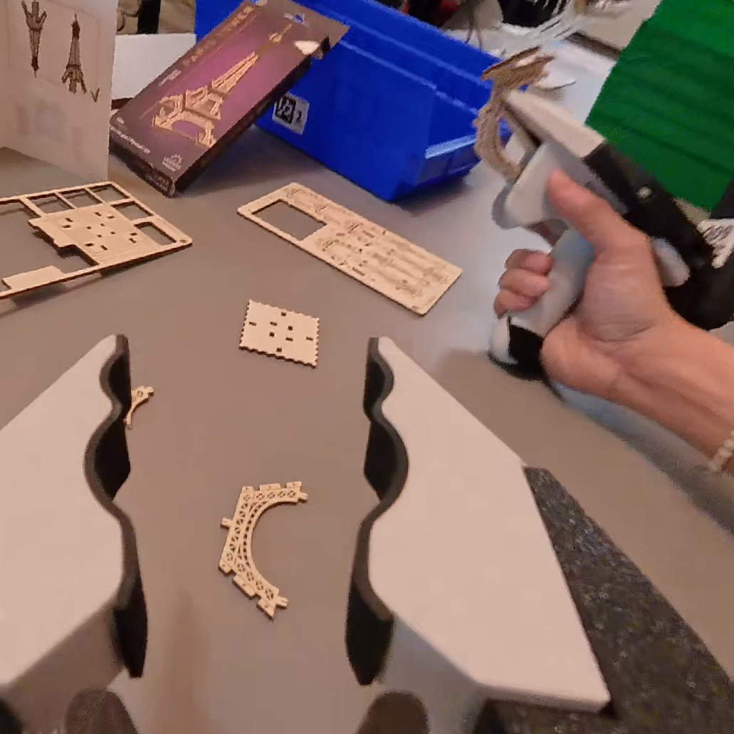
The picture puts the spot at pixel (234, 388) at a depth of 301 mm.
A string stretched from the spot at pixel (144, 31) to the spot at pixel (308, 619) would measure 2705 mm.
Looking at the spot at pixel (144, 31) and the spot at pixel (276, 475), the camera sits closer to the spot at pixel (276, 475).
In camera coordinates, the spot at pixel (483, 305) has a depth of 468 mm.
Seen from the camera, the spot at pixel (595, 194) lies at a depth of 378 mm.
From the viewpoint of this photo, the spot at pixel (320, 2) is 704 mm away.
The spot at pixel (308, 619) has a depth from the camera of 222 mm.
